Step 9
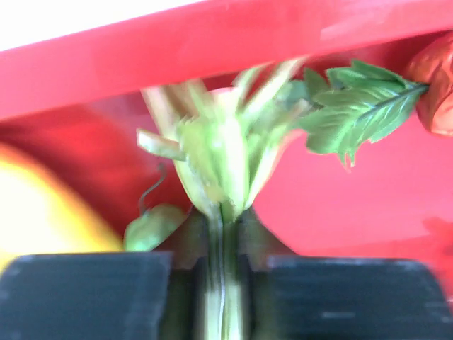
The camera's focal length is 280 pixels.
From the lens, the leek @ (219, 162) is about 10.8 cm away.
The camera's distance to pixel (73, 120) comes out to 13.7 cm.
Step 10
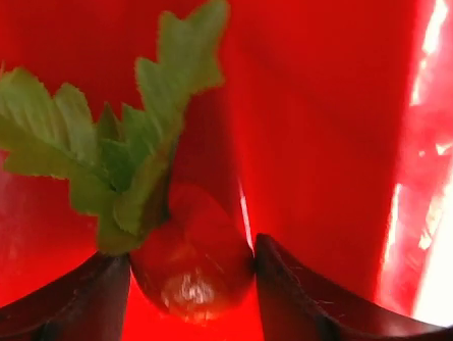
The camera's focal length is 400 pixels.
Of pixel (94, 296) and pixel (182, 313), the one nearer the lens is pixel (94, 296).
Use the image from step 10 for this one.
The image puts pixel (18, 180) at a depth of 12.3 cm.
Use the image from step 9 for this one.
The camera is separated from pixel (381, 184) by 15.9 cm.
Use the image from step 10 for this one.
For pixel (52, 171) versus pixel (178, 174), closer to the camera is pixel (52, 171).
